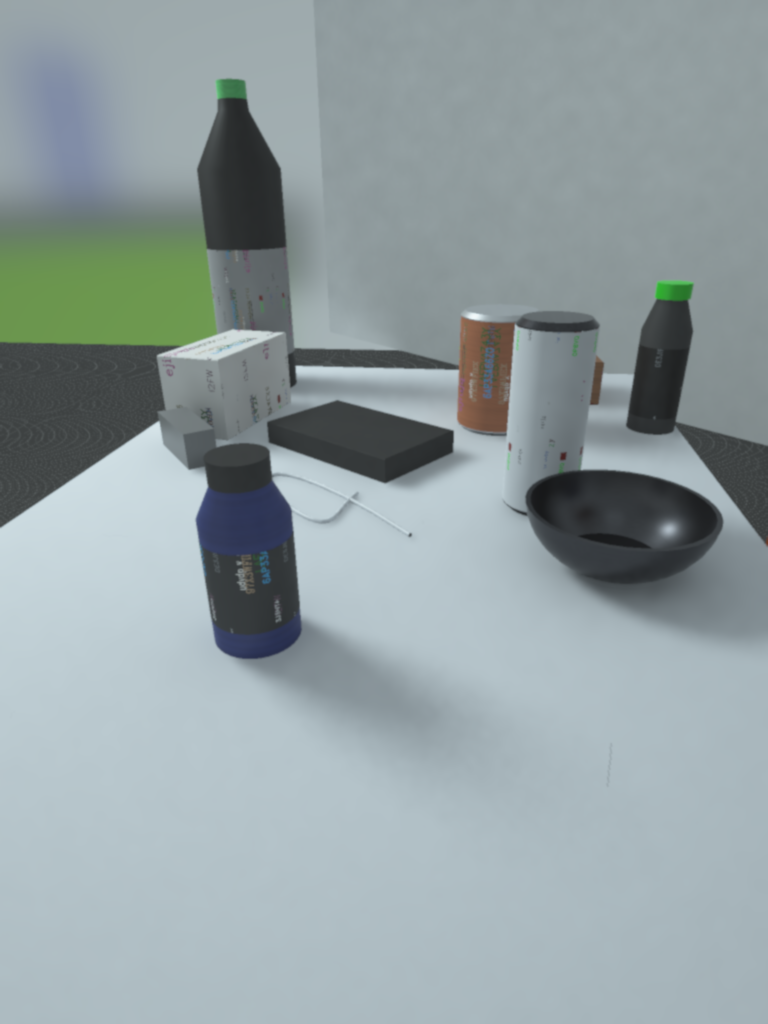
which of the spot at (500, 245) and the box at (361, 439) does the camera see from farther away
Reply in plain English. Answer: Measured from the camera, the farther of the spot at (500, 245) and the box at (361, 439) is the spot at (500, 245).
distance camera the bottle at (245, 223)
In cm, please. Round it. Reply in plain English. Answer: In camera coordinates, the bottle at (245, 223) has a depth of 67cm.
What is the Euclidean distance between the can at (486, 366) and the box at (361, 439)? In cm, please. Round it. Reply in plain English. Answer: The can at (486, 366) and the box at (361, 439) are 14cm apart.
Estimate depth: the block at (186, 436). In cm, please. Round it. Reply in plain English. Answer: The distance from the camera to the block at (186, 436) is 53cm.
Is the spot at (275, 370) set back farther from the camera than the spot at (694, 209)? Answer yes or no. Answer: No.
